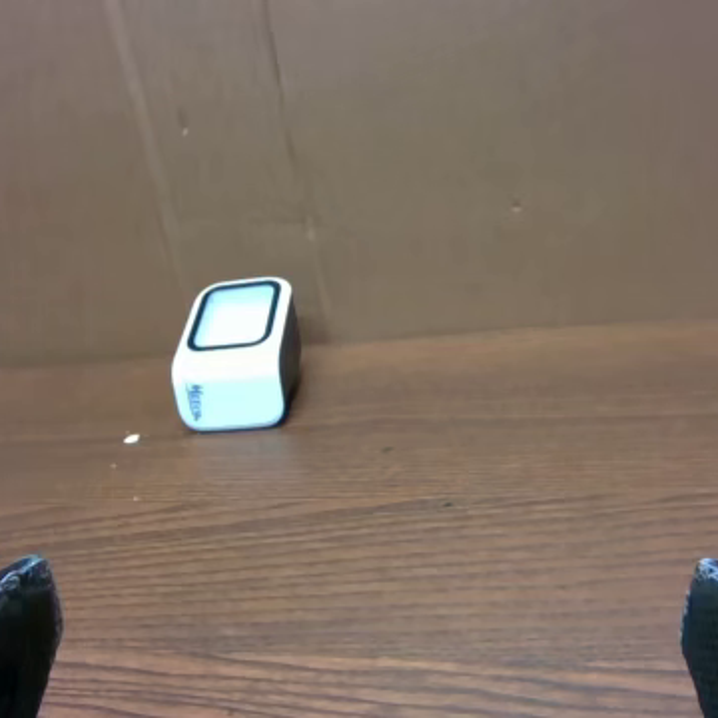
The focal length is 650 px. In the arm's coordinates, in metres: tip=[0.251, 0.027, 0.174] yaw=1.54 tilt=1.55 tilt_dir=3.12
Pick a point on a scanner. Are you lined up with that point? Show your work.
Scanner: pixel (236, 356)
Going straight down, the gripper lands: below the picture
Offset right in the picture ≈ -0.127 m
Offset up in the picture ≈ 0.390 m
Picture right, in the arm's axes = (cos(yaw), sin(yaw)) = (cos(1.54), sin(1.54)) = (0.031, 1.000)
Picture up, in the arm's axes = (-sin(yaw), cos(yaw)) = (-1.000, 0.031)
Move = offset right × picture right + offset up × picture up = -0.127 × (0.031, 1.000) + 0.390 × (-1.000, 0.031) = (-0.394, -0.115) m
Target = tip + move = (0.251, 0.027) + (-0.394, -0.115) = (-0.143, -0.088) m
Length of the move = √((-0.394)² + (-0.115)²) = 0.410 m
Lined up (within 0.02 m)? 0.410 ≥ 0.02, so no
